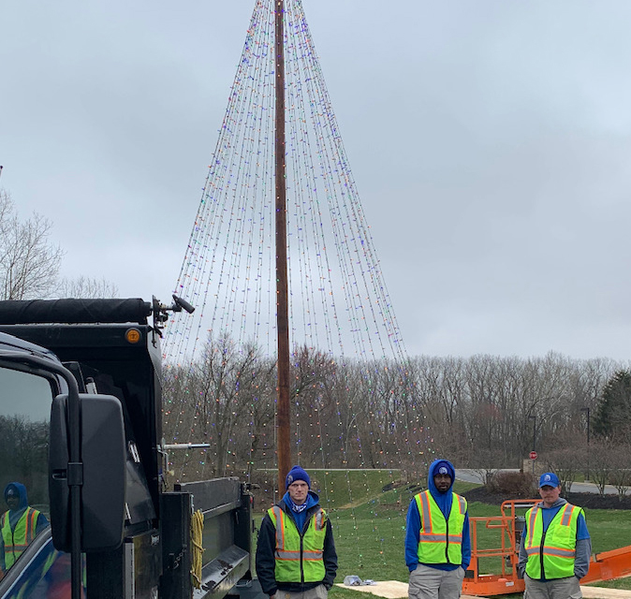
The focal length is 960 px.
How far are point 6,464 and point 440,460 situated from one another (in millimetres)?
5787

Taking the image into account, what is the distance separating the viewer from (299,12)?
46.6ft

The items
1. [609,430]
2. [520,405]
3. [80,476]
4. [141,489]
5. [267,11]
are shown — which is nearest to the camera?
[80,476]

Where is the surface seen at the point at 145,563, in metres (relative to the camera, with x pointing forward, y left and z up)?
(4.43, 0.78, -1.22)

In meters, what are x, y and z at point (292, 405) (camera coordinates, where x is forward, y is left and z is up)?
(19.04, 0.45, -2.12)

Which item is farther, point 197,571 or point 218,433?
point 218,433

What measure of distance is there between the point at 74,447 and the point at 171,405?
1073 centimetres

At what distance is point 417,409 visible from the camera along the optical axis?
66.7 feet

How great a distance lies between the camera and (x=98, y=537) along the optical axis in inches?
110

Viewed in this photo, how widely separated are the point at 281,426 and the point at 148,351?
8.30 meters

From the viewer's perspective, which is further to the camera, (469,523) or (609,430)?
(609,430)

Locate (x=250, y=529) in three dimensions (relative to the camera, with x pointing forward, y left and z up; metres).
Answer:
(8.24, 0.56, -1.99)

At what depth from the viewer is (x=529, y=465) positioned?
36.2m

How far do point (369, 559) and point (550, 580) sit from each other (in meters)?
12.4

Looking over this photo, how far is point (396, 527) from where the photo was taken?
29.6 m

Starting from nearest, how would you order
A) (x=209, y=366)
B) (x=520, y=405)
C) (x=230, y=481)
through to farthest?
(x=230, y=481)
(x=209, y=366)
(x=520, y=405)

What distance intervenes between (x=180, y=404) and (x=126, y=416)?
32.0 feet

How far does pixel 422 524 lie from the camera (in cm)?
818

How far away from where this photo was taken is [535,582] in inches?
334

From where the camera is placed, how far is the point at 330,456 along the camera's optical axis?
21696 mm

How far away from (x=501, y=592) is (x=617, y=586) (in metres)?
2.11

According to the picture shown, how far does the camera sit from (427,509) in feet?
26.8
